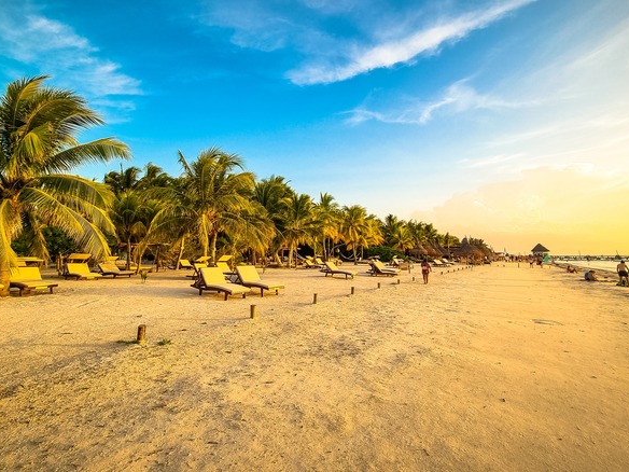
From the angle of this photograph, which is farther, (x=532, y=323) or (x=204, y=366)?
(x=532, y=323)

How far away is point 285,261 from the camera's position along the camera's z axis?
40.3 meters

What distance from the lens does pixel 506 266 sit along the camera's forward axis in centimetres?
5317

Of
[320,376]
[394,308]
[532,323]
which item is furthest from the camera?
[394,308]

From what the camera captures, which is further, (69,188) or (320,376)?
(69,188)

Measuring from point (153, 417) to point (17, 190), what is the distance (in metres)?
11.0

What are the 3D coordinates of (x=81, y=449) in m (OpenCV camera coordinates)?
(-1.80, 1.65, 2.66)

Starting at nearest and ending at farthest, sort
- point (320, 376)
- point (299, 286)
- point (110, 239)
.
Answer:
point (320, 376) → point (299, 286) → point (110, 239)

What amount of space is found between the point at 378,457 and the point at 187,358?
3134 millimetres

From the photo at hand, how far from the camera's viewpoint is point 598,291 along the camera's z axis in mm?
17666

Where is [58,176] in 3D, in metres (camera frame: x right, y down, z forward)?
(-7.84, -1.82, 10.59)

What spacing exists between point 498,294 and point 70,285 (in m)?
17.4

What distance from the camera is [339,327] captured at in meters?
7.25

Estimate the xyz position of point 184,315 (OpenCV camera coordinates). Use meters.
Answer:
(-2.97, 1.82, 7.98)

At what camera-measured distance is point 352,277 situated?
63.5ft

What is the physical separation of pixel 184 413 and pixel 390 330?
4.68m

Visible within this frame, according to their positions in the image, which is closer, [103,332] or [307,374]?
[307,374]

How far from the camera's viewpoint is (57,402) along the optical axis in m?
3.42

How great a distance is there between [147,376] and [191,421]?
1.39 m

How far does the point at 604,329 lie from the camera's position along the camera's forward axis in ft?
26.2

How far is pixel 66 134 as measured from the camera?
1112cm

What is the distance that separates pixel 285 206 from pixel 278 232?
3.62 metres

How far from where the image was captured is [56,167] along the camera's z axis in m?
11.2
